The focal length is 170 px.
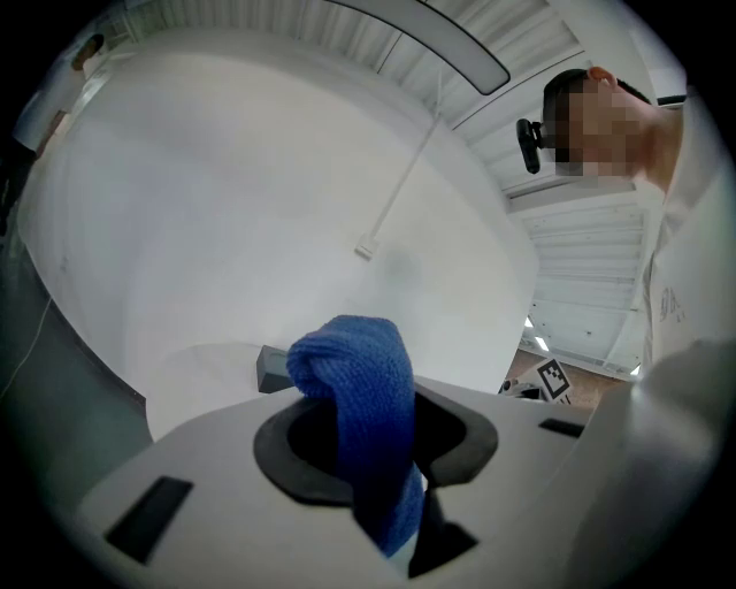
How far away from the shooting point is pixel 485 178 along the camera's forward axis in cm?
114.0

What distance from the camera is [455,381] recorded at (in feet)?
3.746

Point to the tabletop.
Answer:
(206, 375)

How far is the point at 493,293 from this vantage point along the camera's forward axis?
48.31 inches

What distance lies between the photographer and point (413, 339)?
95.1 centimetres

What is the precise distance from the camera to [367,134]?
2.513 feet

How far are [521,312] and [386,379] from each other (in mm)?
2138

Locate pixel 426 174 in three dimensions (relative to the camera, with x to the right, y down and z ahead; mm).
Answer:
(351, -714, 912)

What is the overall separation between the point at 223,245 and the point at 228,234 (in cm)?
5.2

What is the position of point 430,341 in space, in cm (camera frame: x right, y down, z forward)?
(38.0, 30.5, 100.2)

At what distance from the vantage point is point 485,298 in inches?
46.67

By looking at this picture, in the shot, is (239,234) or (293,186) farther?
(293,186)

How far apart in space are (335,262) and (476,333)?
3.764 feet

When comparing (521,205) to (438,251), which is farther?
(521,205)

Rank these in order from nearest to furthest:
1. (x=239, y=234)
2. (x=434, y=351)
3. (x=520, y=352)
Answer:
(x=239, y=234) < (x=434, y=351) < (x=520, y=352)

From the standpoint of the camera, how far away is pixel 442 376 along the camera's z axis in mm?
1075

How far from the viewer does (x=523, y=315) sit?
4.936 feet

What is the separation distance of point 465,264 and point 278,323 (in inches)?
45.10

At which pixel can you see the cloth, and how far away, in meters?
(359,396), 0.069 meters
